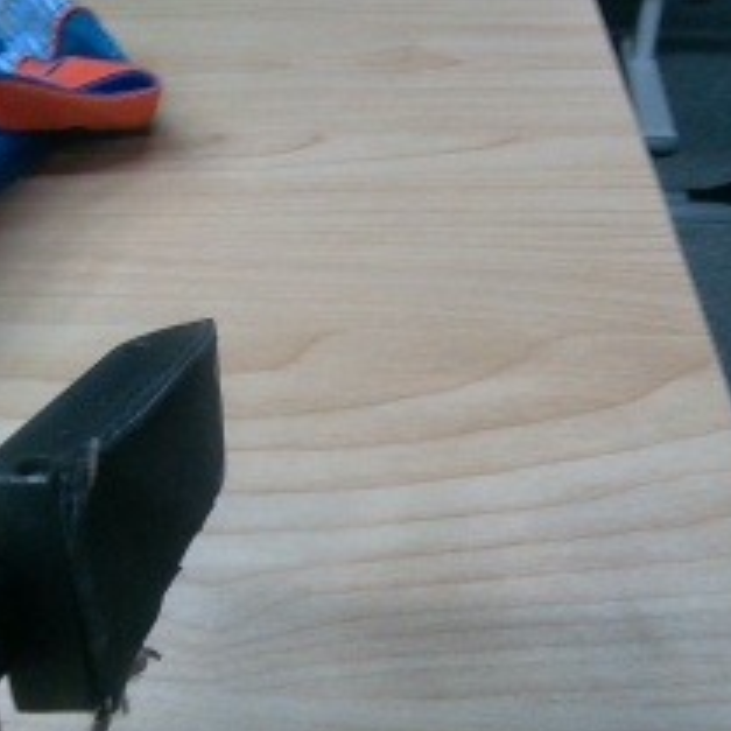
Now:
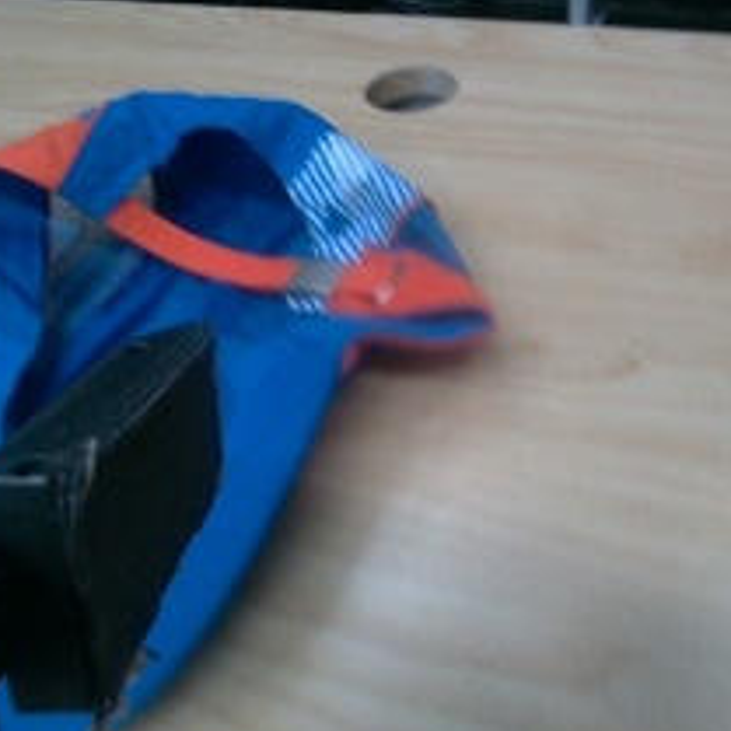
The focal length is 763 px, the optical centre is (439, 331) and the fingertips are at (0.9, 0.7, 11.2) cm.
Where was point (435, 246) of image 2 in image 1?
[101, 52]
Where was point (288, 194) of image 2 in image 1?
out of view
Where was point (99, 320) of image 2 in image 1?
out of view
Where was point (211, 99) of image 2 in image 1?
out of view
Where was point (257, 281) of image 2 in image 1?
out of view
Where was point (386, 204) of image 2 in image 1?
[40, 14]
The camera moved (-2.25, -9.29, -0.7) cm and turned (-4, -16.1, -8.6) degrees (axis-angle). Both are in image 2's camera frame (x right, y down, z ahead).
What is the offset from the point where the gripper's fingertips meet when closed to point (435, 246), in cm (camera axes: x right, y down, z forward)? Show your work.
Match in image 1: (101, 52)
Lens distortion: small
With the camera's turn undone = (101, 52) rotated by (4, 16.1, 8.6) degrees = (374, -18)
Shift in y = -18 - 246 = -264 px
Pixels from centre = -18 - 331 = -349 px
Depth = (focal length * move down - pixels from centre * move ahead) / shift = (763 * (-9.29) - (-349) * (-0.7)) / (-264) = (-7088.27 - 244.3) / (-264) = -7332.57 / (-264) = 27.8 cm
Right of the camera = (x - centre x) * depth / focal length = (435 - 439) * 27.8 / 763 = -0.1 cm
Down from the camera = (y - centre y) * depth / focal length = (246 - 331) * 27.8 / 763 = -3.1 cm
From the fingertips = (right, down, depth) - fingertips = (-0.1, -3.1, 27.8) - (0.9, 0.7, 11.2) = (-1.0, -3.8, 16.6) cm
Is that point where the fingertips would close? no
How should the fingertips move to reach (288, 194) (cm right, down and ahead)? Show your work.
Match in image 1: out of view, so can't triangulate
Depth: about 31.1 cm
Right of the camera = (x - centre x) * depth / focal length = (288 - 439) * 31.1 / 763 = -6.2 cm
Down from the camera = (y - centre y) * depth / focal length = (194 - 331) * 31.1 / 763 = -5.6 cm
From the fingertips = (right, down, depth) - fingertips = (-6.2, -5.6, 31.1) - (0.9, 0.7, 11.2) = (-7.1, -6.3, 19.9) cm
Is that point where the fingertips would close? no
